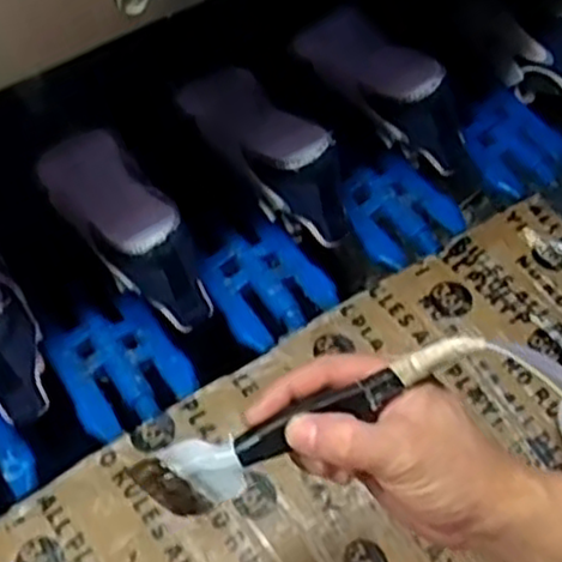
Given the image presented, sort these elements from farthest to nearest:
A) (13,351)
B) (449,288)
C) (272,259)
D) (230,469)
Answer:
(272,259) → (449,288) → (13,351) → (230,469)

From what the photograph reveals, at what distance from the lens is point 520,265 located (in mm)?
682

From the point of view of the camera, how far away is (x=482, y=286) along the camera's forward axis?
0.670 meters

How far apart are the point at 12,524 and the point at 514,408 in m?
0.364

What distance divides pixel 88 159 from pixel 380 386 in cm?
42.6

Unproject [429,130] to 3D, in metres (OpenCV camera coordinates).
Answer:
(0.129, -0.131, 0.720)

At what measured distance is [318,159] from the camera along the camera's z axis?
0.657m

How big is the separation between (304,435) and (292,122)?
0.403m

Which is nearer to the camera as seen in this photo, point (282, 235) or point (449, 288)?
point (449, 288)

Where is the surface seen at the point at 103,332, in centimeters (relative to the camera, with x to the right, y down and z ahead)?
(-14.7, 4.3, 69.7)

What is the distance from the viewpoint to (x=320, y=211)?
27.45 inches

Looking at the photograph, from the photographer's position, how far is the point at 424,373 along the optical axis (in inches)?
16.05

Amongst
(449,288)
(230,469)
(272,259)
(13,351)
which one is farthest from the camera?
(272,259)

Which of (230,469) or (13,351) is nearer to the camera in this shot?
(230,469)

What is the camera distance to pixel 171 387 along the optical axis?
2.210 ft

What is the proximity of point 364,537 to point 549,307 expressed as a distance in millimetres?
236

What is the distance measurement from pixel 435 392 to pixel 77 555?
29.0 centimetres

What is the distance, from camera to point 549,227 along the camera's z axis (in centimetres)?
70.4

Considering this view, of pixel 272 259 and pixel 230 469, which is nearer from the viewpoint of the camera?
pixel 230 469

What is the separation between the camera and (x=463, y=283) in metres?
0.674

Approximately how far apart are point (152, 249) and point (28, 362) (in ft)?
0.410

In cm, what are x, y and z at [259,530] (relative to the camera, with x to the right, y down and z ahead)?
(-1.5, 16.9, 56.6)

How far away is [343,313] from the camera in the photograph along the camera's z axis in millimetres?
662
